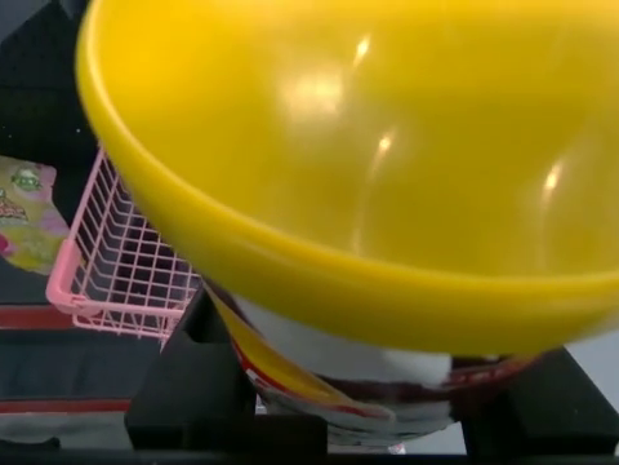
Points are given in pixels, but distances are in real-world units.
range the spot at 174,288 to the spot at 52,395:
55 centimetres
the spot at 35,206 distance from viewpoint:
57 centimetres
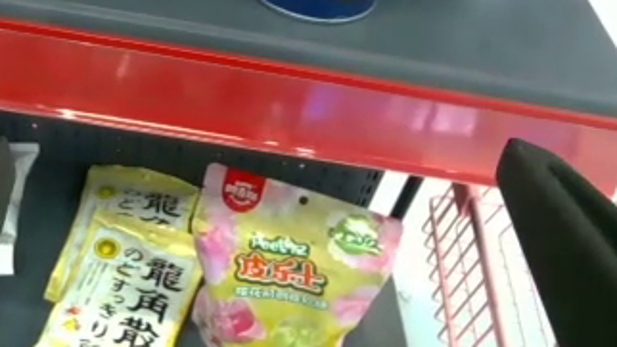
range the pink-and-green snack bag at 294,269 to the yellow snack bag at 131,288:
18 centimetres
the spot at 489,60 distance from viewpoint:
30 centimetres
